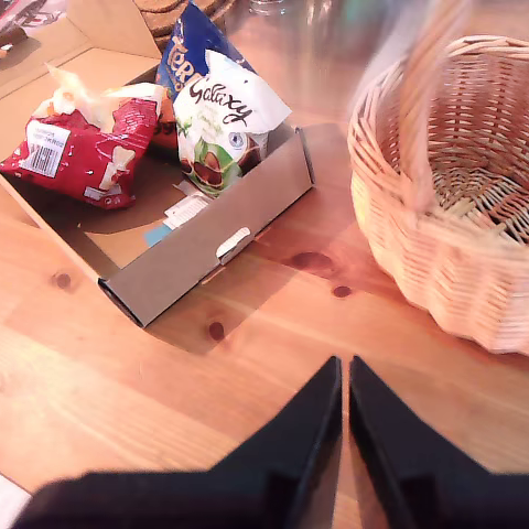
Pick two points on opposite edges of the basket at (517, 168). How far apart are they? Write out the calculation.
Real size ≈ 21.2 cm
Edges: (515, 40), (515, 351)
Size in the image = 351 − 40 = 311 px
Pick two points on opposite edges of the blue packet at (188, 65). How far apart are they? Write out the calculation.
Real size ≈ 7.4 cm
Edges: (164, 86), (223, 35)
Size in the image = √((223 − 164)² + (86 − 35)²) = 78 px
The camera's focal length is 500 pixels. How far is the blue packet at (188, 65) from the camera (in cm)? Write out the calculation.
Depth = focal length × real size / size in the image = 500 × 7.4 / 78 = 47.4 cm
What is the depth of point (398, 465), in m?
0.079
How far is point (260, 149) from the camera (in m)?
0.417
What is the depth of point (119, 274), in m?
0.350
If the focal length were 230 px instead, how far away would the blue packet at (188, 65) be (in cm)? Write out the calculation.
Depth = focal length × real size / size in the image = 230 × 7.4 / 78 = 21.8 cm
